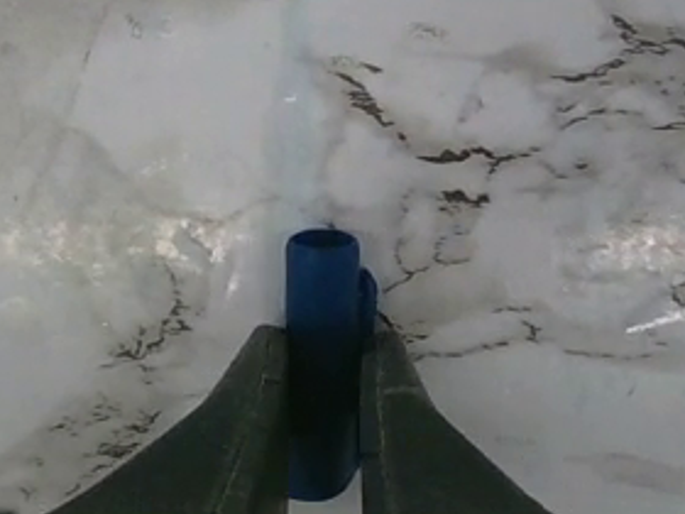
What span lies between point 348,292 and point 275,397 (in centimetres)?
3.2

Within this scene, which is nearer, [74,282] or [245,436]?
[245,436]

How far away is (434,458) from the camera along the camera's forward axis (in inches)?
3.67

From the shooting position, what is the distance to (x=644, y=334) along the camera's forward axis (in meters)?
0.148

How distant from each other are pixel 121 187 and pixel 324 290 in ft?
0.116

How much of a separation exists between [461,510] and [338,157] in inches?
2.88

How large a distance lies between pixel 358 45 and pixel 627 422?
0.242 ft

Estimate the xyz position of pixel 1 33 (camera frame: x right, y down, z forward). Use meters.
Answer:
(-0.050, -0.033, 0.142)

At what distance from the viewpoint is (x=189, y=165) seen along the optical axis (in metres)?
0.146

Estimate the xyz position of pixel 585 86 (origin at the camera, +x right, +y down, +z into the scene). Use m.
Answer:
(0.035, -0.025, 0.136)

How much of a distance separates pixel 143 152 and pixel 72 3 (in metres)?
0.024

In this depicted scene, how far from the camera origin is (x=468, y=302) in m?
0.149

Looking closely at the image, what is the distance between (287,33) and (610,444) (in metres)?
0.083

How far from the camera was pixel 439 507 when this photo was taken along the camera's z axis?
81 millimetres

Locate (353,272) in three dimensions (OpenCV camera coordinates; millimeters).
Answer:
(2, 2, 144)

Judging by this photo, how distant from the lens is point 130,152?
146mm

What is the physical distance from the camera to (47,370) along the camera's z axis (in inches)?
6.29

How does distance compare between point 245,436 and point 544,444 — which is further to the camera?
point 544,444

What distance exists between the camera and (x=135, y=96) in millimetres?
143

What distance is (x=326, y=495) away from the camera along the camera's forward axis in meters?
0.153
